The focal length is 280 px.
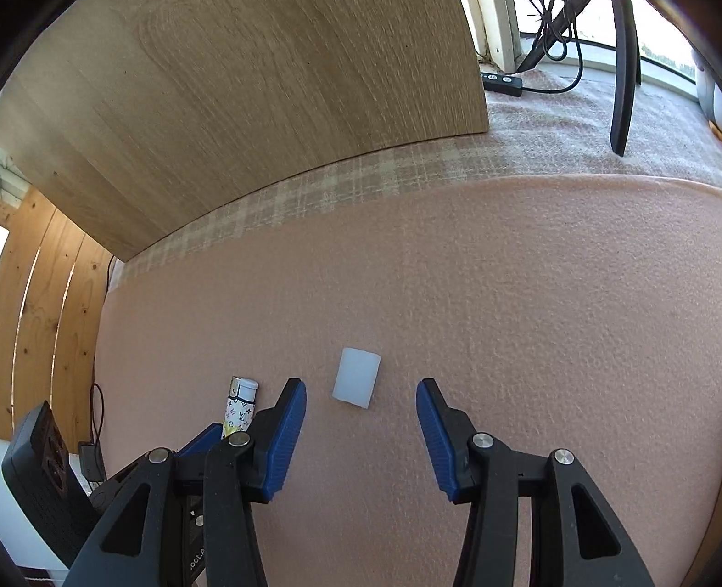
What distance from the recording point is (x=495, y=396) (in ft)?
0.407

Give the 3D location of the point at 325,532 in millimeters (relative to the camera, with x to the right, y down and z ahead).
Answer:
(-22, 145, 127)

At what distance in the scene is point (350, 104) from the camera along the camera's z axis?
0.599 ft

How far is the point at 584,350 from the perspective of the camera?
112 mm

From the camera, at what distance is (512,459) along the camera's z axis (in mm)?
61

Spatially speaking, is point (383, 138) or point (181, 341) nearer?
point (383, 138)

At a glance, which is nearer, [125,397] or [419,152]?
[419,152]

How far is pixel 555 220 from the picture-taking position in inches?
5.49

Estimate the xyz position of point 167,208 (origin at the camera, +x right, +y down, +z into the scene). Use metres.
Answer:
(-0.243, -0.112, 0.287)

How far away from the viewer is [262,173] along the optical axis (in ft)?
0.807

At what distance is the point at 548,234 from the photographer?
5.47 inches

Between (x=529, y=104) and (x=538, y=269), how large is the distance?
0.543 ft

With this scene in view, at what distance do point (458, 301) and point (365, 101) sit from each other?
0.161 metres

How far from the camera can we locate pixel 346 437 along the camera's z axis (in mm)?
145

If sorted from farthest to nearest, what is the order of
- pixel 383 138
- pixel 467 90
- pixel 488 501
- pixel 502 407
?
pixel 383 138, pixel 467 90, pixel 502 407, pixel 488 501

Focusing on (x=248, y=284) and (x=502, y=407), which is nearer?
(x=502, y=407)

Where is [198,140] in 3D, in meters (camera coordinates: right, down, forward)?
(-0.152, -0.148, 0.208)

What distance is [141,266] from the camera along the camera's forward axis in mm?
330

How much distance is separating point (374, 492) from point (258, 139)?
0.278 m

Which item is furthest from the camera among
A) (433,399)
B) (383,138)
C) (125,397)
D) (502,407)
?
(125,397)

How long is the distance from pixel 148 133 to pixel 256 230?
0.168m

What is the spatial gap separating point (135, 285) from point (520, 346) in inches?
17.94

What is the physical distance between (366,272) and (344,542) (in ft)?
0.557
